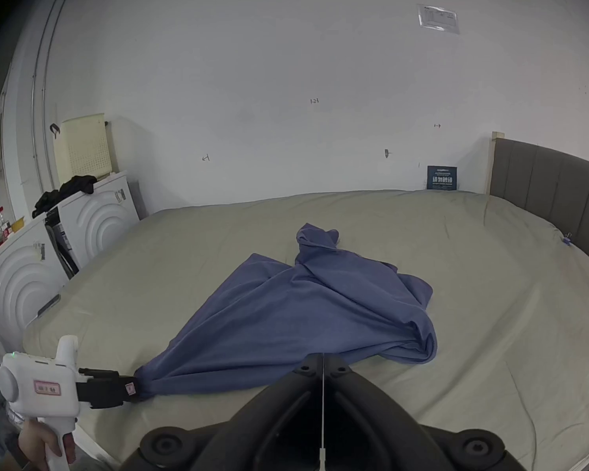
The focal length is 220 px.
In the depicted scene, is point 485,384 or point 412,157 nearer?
point 485,384

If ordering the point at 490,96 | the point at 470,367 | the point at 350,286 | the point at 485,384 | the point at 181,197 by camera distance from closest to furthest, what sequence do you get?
the point at 485,384, the point at 470,367, the point at 350,286, the point at 490,96, the point at 181,197

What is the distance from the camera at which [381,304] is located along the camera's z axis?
298 millimetres

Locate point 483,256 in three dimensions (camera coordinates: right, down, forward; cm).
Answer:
(45.8, 4.1, 41.1)

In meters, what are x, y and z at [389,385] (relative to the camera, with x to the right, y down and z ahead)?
(0.119, 0.194, 0.227)

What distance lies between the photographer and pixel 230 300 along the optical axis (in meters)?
0.421

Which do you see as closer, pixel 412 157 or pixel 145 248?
pixel 145 248

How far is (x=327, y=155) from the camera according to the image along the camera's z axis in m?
1.079

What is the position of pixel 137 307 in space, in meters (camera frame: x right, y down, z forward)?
(-0.396, 0.164, 0.455)

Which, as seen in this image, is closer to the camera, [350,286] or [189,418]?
[189,418]

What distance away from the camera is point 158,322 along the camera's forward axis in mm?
400

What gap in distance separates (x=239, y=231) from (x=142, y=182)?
3.692 ft

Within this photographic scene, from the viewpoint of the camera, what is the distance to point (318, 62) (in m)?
0.883

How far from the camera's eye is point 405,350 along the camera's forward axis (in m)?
0.256

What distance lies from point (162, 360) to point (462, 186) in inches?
55.47

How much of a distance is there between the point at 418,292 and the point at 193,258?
60.1 cm

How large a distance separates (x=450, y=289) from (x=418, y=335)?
170 mm

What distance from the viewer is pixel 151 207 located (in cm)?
142.3

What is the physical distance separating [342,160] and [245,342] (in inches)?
38.63

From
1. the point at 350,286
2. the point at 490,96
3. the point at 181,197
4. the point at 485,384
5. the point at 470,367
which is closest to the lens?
the point at 485,384

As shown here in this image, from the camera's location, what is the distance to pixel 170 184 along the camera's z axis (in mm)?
1319

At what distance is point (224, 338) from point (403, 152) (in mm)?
1101

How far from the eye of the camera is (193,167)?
1.238 metres
